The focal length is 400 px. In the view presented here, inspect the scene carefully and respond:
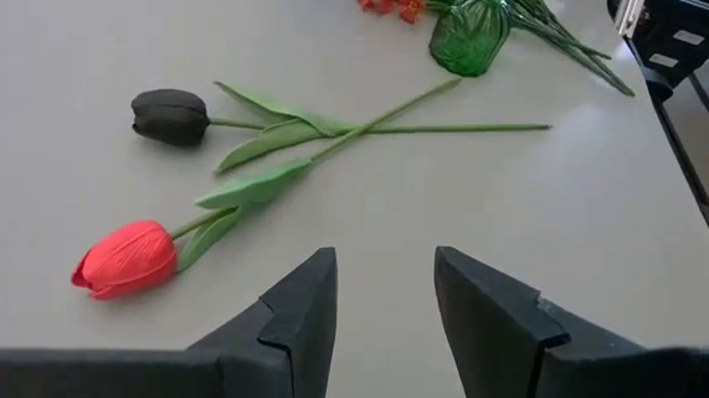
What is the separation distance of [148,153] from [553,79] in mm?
394

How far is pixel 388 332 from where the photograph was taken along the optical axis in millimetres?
237

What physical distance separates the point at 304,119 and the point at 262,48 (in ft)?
0.308

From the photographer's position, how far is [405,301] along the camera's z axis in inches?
9.87

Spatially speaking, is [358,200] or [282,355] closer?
[282,355]

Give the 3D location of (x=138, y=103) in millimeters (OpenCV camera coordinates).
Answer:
(-135, -60, 248)

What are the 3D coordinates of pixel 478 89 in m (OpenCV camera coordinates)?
(0.119, -0.105, 0.387)

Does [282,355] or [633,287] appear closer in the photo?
[282,355]

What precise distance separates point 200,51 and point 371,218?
0.198m

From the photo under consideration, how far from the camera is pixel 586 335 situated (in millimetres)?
61

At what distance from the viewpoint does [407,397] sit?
0.720 ft

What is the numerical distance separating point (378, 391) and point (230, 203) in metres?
0.134

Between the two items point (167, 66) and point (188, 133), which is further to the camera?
point (167, 66)

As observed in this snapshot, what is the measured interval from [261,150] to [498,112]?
0.225 meters

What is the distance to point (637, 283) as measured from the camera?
0.306m

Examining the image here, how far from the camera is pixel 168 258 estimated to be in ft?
0.694

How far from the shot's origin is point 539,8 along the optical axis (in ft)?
1.537

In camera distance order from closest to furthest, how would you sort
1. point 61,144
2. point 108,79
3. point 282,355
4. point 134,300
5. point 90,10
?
point 282,355, point 134,300, point 61,144, point 108,79, point 90,10

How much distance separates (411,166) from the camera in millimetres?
313

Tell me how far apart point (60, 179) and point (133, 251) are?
0.280 feet

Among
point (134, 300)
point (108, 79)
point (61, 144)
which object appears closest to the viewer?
point (134, 300)

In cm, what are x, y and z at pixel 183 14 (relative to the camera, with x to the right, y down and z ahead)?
(-14.8, -16.0, 34.4)

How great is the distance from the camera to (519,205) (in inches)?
12.57
